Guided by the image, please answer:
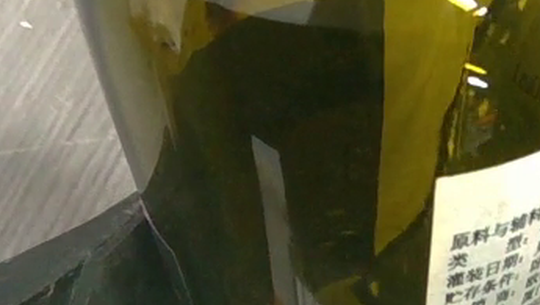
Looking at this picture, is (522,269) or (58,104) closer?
(522,269)

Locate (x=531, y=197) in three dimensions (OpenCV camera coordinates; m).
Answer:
(0.028, 0.005, 0.069)

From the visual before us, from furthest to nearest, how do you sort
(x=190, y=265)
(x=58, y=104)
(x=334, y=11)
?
(x=58, y=104)
(x=190, y=265)
(x=334, y=11)

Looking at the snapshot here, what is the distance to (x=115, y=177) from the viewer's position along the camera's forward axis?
26.8cm

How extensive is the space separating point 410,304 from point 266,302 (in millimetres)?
18

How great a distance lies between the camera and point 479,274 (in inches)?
2.96

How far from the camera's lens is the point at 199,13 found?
6.5cm

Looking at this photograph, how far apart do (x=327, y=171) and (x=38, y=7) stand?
21.9cm

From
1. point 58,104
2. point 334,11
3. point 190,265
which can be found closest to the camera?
point 334,11

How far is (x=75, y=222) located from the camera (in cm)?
26.5

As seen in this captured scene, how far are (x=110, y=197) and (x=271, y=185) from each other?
205 mm

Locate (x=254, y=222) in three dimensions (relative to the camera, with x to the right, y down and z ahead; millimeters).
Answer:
(-1, 8, 77)

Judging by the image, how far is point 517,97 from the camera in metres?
0.061

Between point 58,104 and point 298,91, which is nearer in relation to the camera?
point 298,91

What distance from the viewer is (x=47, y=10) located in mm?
260

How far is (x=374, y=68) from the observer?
0.059m

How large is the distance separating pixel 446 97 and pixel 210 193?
3.0cm

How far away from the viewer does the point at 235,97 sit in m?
0.066

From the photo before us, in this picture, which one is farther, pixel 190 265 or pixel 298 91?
pixel 190 265

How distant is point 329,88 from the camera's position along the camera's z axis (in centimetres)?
6.1

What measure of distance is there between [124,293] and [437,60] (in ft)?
0.223

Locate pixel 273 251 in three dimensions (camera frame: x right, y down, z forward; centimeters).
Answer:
(0.1, 1.1, 7.9)

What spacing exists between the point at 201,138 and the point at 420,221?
24 mm
